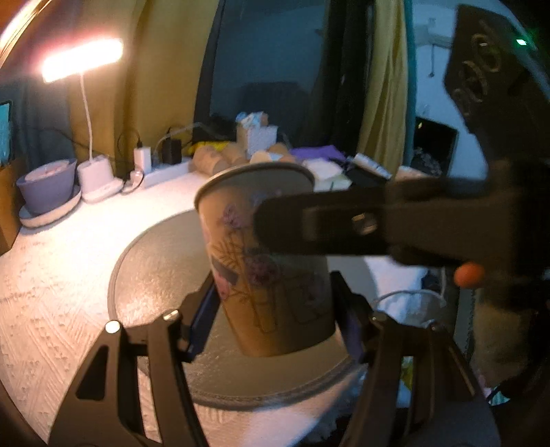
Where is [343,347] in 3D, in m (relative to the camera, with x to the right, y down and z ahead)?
(0.060, 0.107, 0.149)

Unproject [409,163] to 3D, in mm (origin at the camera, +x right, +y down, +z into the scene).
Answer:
(783, -340, 990)

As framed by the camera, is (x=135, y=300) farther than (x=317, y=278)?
Yes

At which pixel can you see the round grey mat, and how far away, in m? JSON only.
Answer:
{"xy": [158, 268], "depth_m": 0.208}

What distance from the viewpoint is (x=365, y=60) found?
2.843 ft

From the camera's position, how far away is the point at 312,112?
1.102 meters

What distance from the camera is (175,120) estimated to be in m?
0.466

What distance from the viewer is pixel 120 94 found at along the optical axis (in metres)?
0.320

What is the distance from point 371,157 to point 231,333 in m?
1.170

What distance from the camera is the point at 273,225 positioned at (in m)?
0.067

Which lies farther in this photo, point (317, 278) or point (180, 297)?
point (180, 297)

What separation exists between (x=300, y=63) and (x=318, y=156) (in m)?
0.596

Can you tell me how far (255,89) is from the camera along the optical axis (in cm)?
68.4

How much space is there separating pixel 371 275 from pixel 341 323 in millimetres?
175

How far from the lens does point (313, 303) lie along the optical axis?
0.081 m

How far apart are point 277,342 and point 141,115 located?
53.8 cm

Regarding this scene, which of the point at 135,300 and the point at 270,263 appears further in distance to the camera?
the point at 135,300

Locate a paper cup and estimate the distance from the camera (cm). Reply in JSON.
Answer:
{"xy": [271, 261], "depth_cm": 8.0}

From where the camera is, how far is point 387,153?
1.004m
